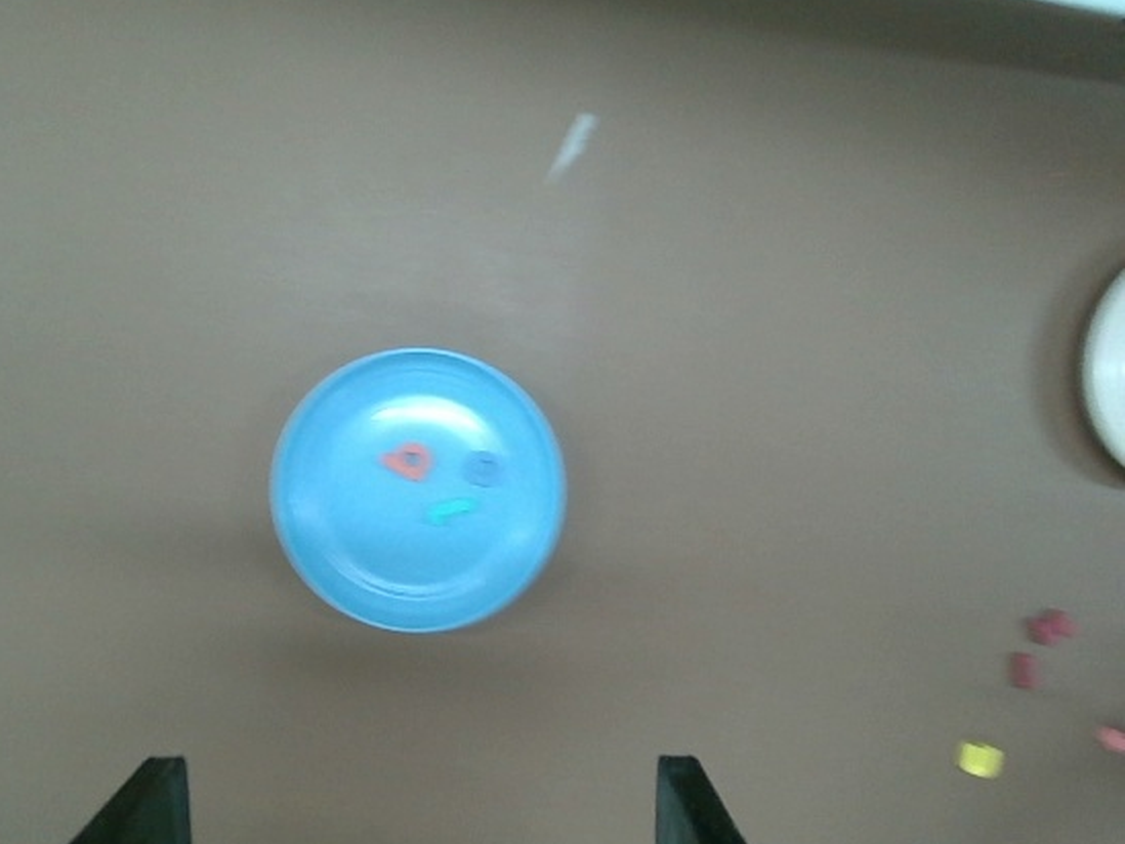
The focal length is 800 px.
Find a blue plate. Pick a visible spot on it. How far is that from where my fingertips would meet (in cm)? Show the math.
Where the fingertips would meet: at (425, 774), depth ≈ 16.4 cm
Blue plate: at (417, 486), depth ≈ 56.4 cm
Forward = object depth - fingertip depth = 56.4 - 16.4 = 40.0 cm
Right of the fingertips ≈ -3.1 cm
Down from the fingertips ≈ -5.3 cm
Total distance = √(forward² + right² + down²) = √(40.0² + (-3.1)² + (-5.3)²) = 40.5 cm
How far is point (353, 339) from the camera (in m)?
0.56
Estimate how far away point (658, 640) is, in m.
0.59
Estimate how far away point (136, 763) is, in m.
0.58
